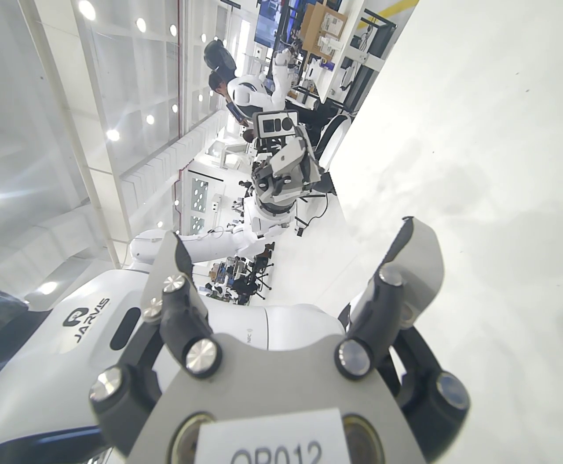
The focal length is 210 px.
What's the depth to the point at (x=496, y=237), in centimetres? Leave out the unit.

17.7

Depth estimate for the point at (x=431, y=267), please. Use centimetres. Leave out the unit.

7.8

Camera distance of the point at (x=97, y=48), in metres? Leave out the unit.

2.992

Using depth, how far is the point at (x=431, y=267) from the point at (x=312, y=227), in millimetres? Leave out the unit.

2616

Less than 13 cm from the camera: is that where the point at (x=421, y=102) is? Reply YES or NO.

NO.

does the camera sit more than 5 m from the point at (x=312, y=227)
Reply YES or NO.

NO.

